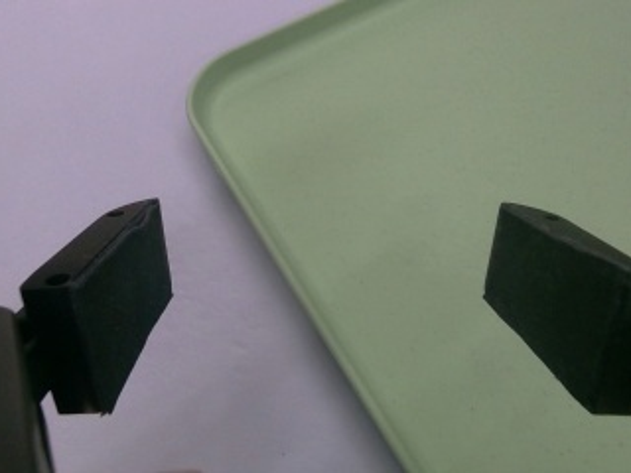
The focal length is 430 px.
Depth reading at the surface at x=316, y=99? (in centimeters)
20.3 cm
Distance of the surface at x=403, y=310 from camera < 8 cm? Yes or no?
No
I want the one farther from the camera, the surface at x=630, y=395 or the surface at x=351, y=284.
The surface at x=351, y=284
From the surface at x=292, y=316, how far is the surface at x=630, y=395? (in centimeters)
10.7 cm
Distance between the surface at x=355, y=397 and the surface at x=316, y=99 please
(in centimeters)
13.3 cm
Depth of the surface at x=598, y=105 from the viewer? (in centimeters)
19.8 cm
